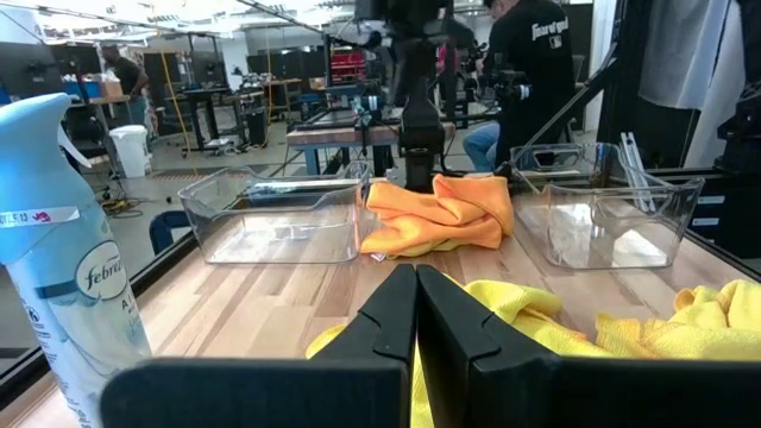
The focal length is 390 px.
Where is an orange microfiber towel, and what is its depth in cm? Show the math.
Pixel: (447, 219)
Opposite edges: (382, 220), (511, 207)
Size in the image = sqrt((511 - 382)^2 + (220 - 207)^2) = 130 px
Physical size: about 18.0 cm
Depth = focal length * physical size / size in the image = 390 * 18.0 / 130 = 54.0 cm
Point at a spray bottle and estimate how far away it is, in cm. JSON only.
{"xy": [60, 250], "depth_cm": 23.7}
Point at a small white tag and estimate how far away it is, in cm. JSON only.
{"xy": [45, 215], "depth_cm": 23.0}
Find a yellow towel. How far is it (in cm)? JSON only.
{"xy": [711, 332], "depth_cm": 27.7}
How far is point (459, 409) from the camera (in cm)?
6.5
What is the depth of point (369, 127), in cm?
182.2
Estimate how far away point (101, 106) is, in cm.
389.4
